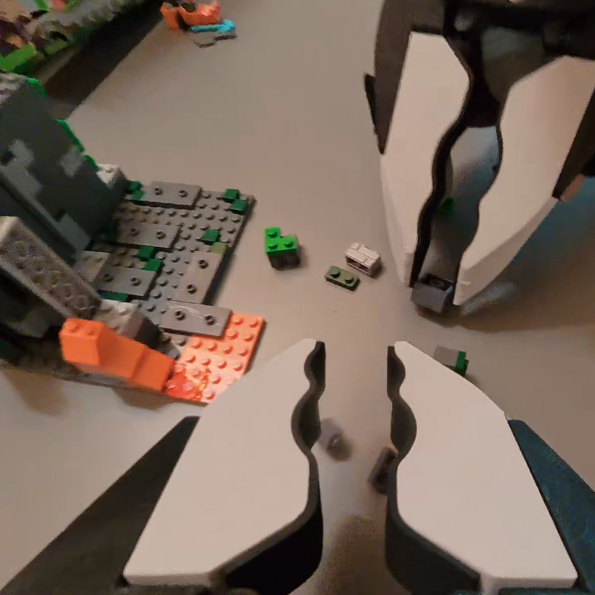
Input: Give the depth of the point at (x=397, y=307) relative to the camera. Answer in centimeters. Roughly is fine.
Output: 20 centimeters.
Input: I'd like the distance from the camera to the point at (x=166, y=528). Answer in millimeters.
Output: 67 millimeters.
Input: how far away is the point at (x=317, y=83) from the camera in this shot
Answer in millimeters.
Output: 330 millimeters.
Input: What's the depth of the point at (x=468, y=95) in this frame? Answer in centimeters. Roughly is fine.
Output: 16 centimeters.
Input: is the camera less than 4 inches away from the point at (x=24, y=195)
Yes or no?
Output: No.
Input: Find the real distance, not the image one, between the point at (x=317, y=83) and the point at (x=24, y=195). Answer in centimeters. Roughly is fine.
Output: 20 centimeters.
